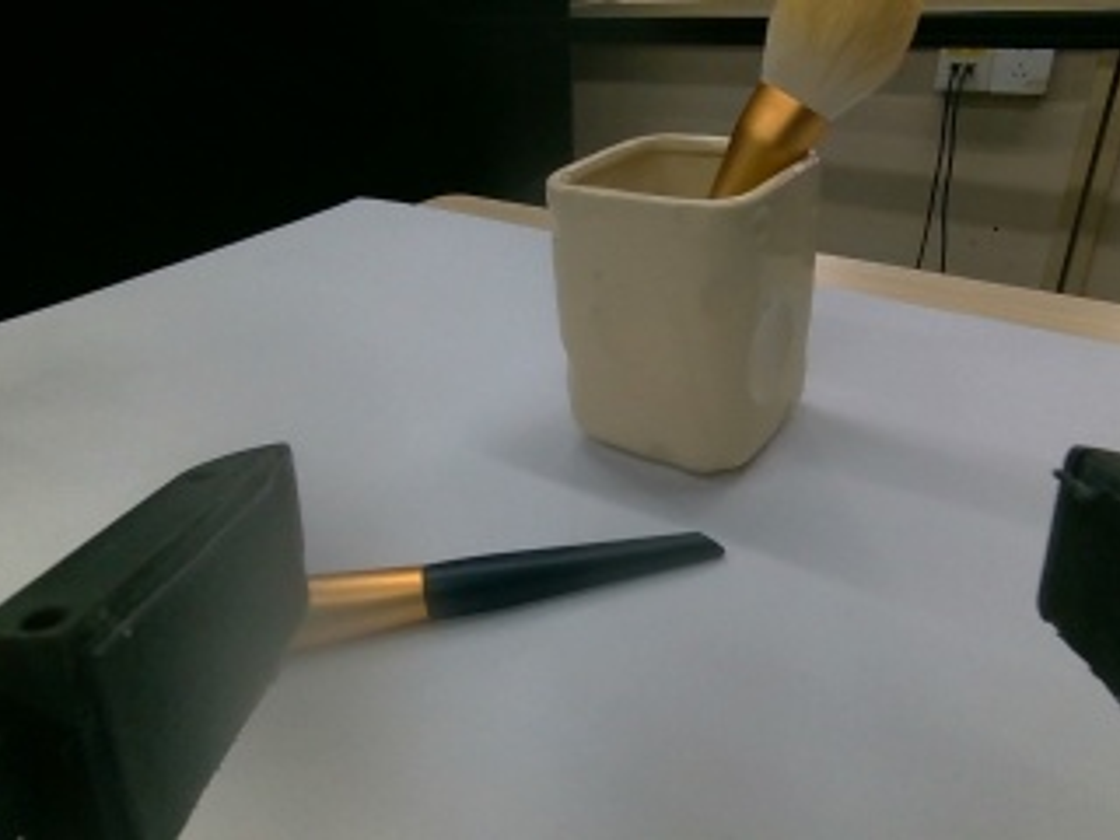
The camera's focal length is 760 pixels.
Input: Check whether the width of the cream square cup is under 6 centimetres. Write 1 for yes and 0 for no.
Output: 0
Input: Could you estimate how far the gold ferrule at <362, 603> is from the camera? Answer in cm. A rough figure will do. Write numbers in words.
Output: twenty-three centimetres
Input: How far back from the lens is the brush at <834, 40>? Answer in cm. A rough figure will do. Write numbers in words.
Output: twenty-four centimetres
